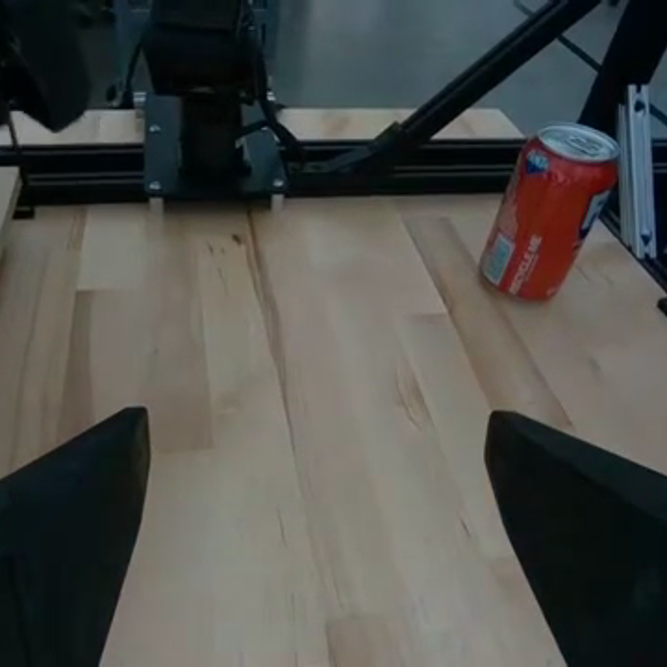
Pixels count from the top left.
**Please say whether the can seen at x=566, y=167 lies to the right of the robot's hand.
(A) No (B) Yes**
B

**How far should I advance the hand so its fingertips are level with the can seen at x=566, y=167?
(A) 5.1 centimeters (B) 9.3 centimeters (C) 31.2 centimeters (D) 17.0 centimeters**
C

